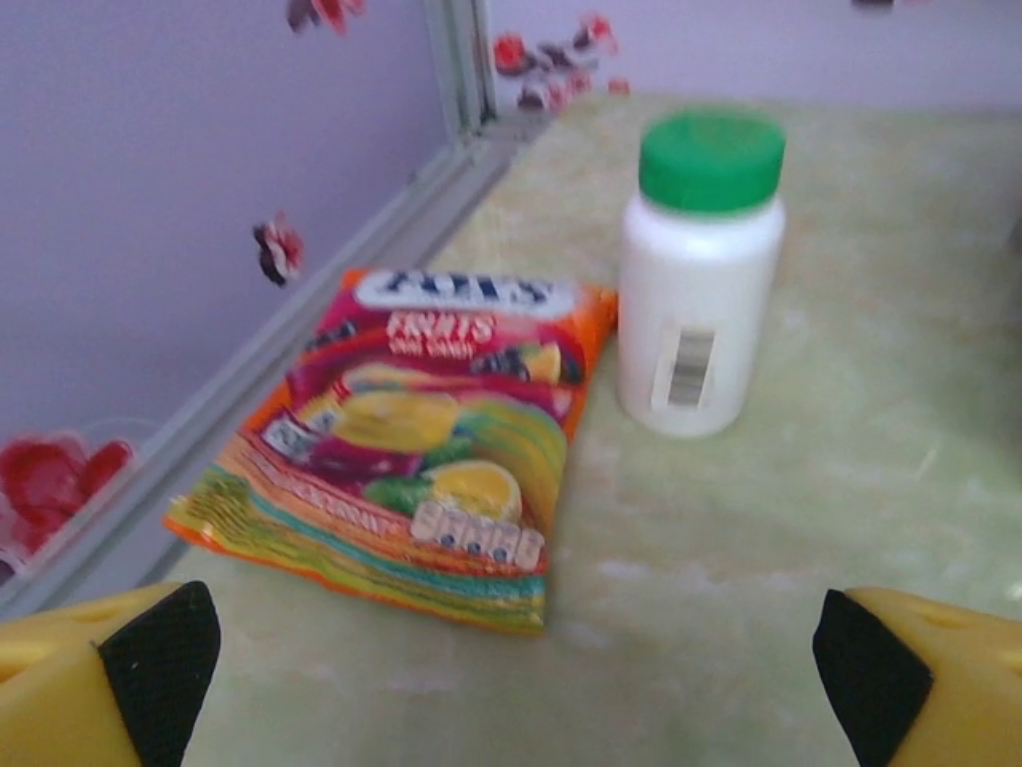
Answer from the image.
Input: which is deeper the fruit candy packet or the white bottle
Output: The fruit candy packet
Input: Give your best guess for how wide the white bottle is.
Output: 4.5 centimeters
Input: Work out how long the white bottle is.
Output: 10.9 centimeters
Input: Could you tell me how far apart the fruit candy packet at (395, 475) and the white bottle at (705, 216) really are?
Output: 12.1 centimeters
